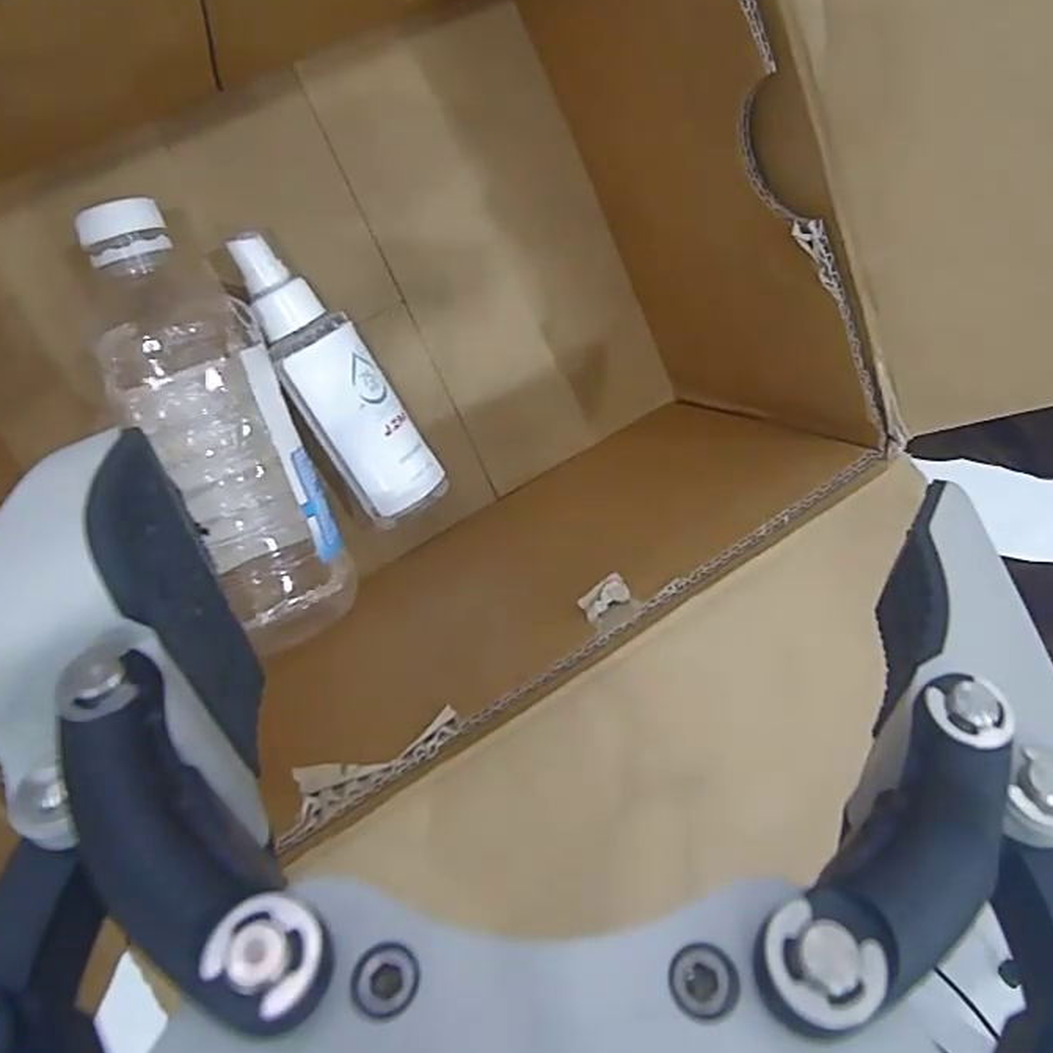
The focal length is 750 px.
Q: Length of the spray bottle @ (347, 404) (longest side)?
A: roughly 13.8 cm
Q: Find the depth of the cardboard box @ (598, 90).
A: roughly 32.6 cm
Q: How wide must the gripper open to fit around the spray bottle @ (347, 404)?
A: roughly 3.8 cm
Q: What's the range from the camera to the spray bottle @ (347, 404)?
A: roughly 31.9 cm
